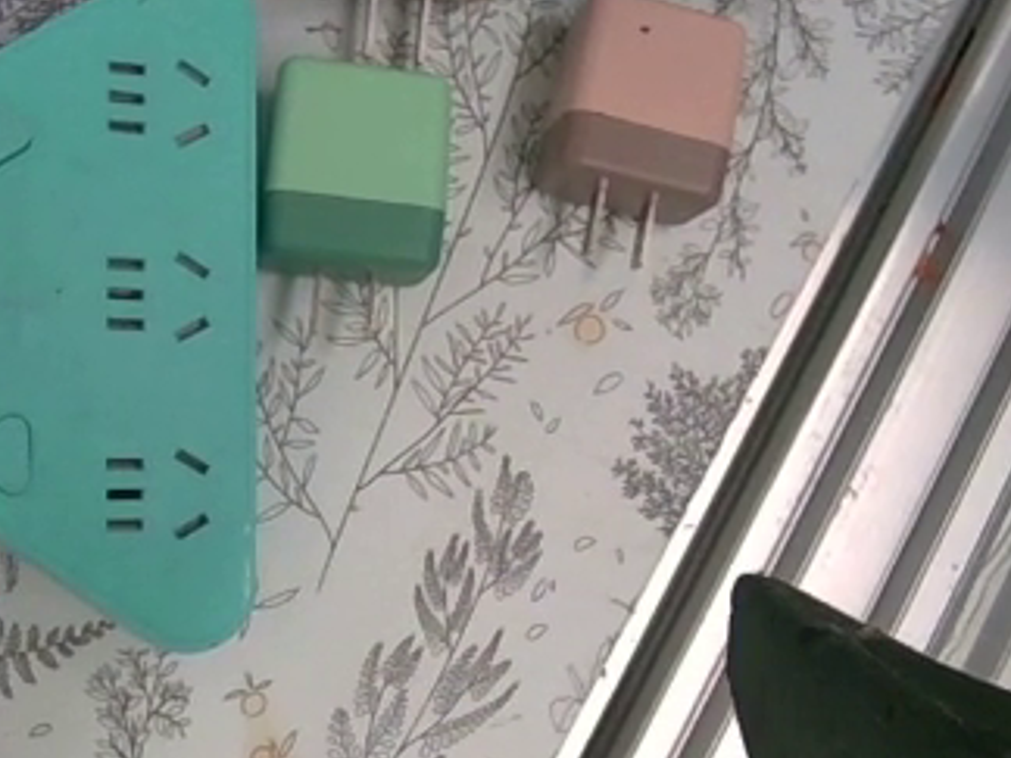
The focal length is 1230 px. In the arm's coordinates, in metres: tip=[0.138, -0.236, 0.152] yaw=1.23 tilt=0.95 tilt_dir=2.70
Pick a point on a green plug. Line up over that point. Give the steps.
Green plug: at (357, 170)
Spot straight below the gripper: (278, 563)
Gap right in the image ~ 0.015 m
Gap up in the image ~ 0.088 m
Image right, in the arm's axes = (cos(yaw), sin(yaw)) = (cos(1.23), sin(1.23)) = (0.334, 0.942)
Image up, in the arm's axes = (-sin(yaw), cos(yaw)) = (-0.942, 0.334)
Move = gap right * image right + gap up * image up = 0.015 * (0.334, 0.942) + 0.088 * (-0.942, 0.334) = (-0.078, 0.044) m
Target = tip + move = (0.138, -0.236) + (-0.078, 0.044) = (0.060, -0.192) m
Distance to move = sqrt((-0.078)**2 + 0.044**2) = 0.090 m
Already lined up (within 0.02 m)? 0.090 >= 0.02, so no
